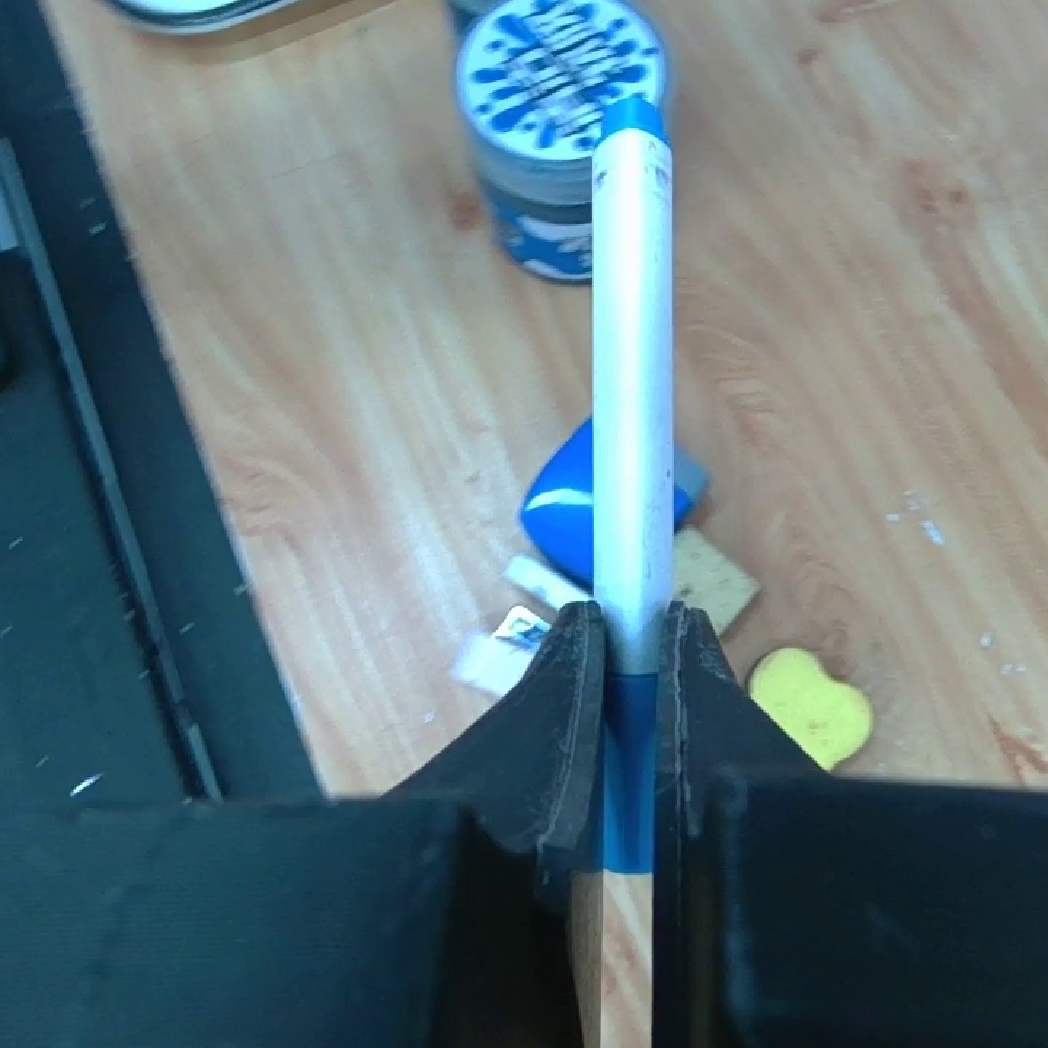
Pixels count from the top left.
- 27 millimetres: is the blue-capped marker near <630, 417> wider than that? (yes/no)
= no
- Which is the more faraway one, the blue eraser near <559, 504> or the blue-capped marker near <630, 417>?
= blue eraser
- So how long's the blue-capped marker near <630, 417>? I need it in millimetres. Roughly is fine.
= 120
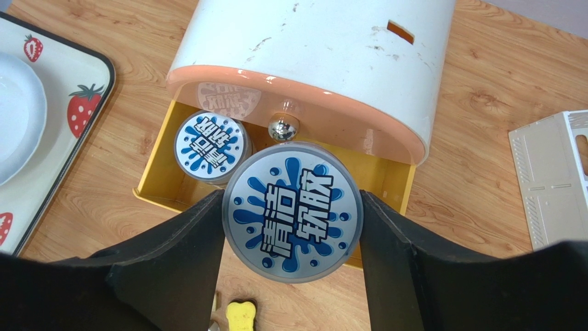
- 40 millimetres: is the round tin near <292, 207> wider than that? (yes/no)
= yes
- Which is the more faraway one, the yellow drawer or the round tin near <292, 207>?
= yellow drawer
